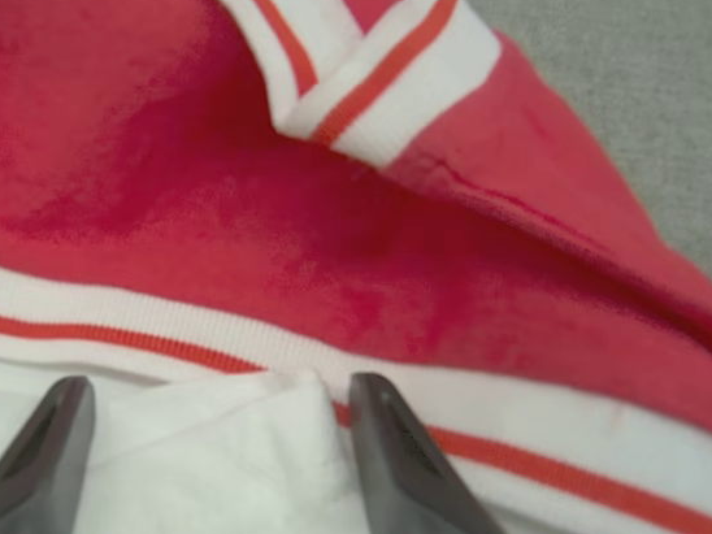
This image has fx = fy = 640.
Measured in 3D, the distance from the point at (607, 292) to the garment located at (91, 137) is 3.4 in.
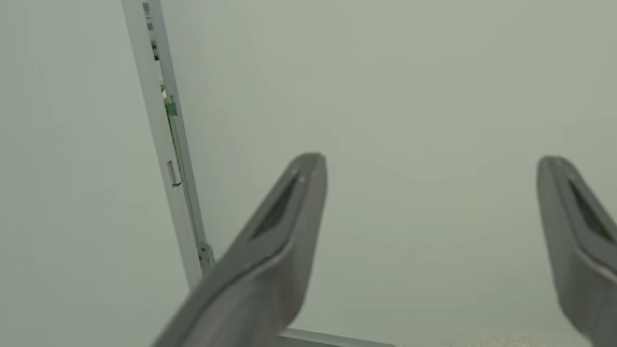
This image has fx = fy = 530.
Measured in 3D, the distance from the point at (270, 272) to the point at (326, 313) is 35.2 in.
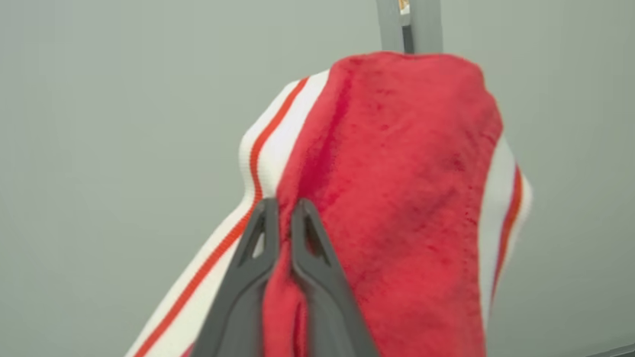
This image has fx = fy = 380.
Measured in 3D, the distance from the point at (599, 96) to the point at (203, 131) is 22.1 in.
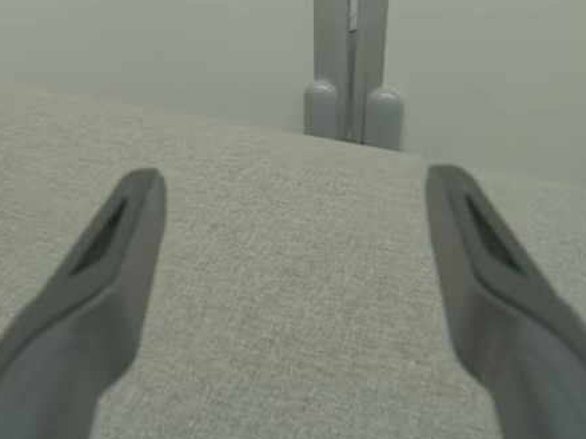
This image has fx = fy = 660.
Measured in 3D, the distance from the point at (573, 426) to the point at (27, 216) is 11.2 in.
